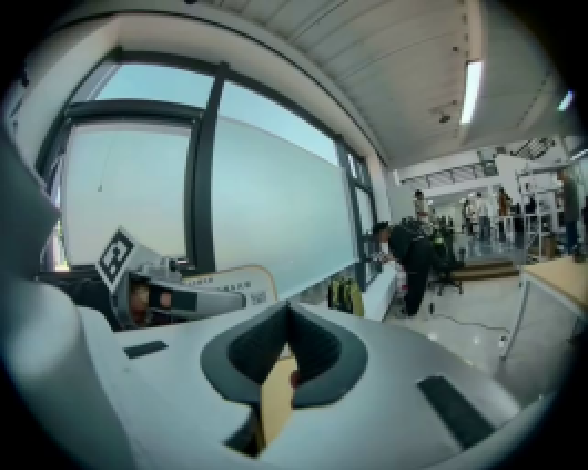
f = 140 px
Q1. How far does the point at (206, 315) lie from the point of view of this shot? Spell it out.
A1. Eleven centimetres

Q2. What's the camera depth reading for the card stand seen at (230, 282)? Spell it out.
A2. Fourteen centimetres

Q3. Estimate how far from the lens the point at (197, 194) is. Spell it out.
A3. Fifty-one centimetres

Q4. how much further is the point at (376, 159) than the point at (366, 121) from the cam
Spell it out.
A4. Fifty-six centimetres

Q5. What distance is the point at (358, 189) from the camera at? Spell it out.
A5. One hundred eighty-eight centimetres

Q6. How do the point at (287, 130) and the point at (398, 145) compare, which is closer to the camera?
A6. The point at (287, 130)

